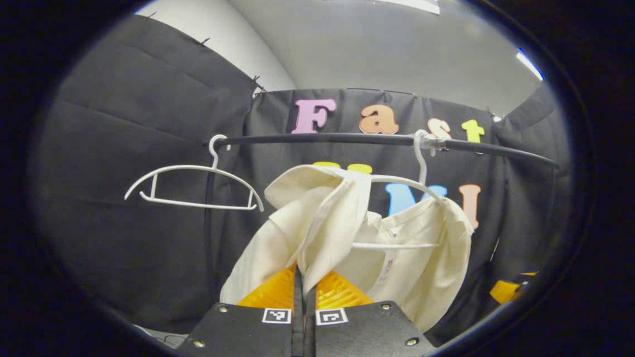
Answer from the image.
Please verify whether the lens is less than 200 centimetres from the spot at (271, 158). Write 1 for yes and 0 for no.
1
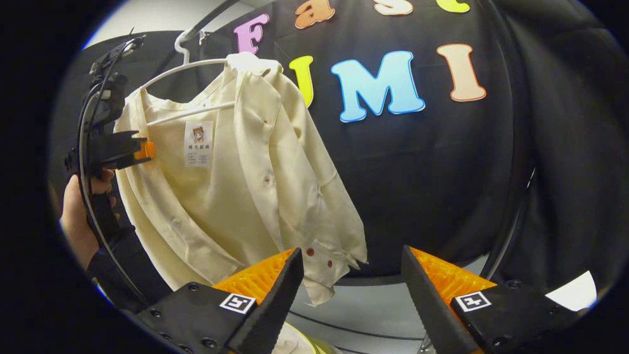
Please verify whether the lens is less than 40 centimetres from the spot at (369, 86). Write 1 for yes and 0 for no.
0
